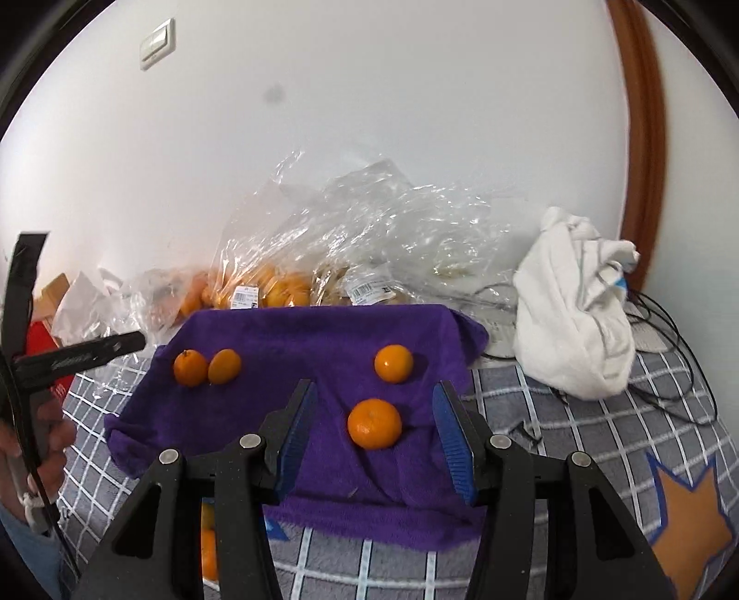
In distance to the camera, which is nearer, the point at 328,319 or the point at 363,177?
the point at 328,319

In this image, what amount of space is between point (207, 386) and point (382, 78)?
0.441 metres

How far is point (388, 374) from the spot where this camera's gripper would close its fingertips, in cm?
11.5

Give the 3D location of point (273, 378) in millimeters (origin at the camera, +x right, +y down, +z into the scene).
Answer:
(-104, 66, 273)

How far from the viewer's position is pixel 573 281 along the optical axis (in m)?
0.208

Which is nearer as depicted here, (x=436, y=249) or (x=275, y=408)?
(x=275, y=408)

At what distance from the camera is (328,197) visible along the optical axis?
36.8 cm

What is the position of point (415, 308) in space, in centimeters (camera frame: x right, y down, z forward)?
(4.2, -0.5, 28.7)

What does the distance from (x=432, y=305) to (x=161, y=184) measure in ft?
1.680

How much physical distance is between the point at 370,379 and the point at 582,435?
0.200 metres

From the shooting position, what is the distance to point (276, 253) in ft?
1.282

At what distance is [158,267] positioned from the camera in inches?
18.74

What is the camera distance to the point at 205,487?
57 mm

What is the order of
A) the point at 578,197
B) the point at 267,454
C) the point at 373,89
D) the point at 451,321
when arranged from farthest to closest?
the point at 578,197, the point at 373,89, the point at 451,321, the point at 267,454

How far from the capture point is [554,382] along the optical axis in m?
0.200

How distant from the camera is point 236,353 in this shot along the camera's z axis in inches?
10.90

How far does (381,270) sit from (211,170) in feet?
1.089

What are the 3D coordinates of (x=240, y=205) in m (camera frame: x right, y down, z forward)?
(-0.196, -0.158, 0.361)

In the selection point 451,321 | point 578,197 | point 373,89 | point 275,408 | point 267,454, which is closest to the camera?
point 267,454

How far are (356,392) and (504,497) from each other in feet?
0.671

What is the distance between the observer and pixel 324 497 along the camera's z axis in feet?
0.561

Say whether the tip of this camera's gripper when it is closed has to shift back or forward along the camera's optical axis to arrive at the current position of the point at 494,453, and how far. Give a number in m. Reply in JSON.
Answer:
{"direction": "back", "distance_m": 0.061}

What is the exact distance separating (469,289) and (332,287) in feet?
0.554

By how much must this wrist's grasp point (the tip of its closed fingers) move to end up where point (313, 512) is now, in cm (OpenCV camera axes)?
(-3.9, 8.5, 1.0)

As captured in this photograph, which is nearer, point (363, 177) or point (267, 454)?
point (267, 454)

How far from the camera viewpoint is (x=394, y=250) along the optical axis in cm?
35.6

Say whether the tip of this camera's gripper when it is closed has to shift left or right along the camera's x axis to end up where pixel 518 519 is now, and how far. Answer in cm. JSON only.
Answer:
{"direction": "right", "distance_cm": 3.0}
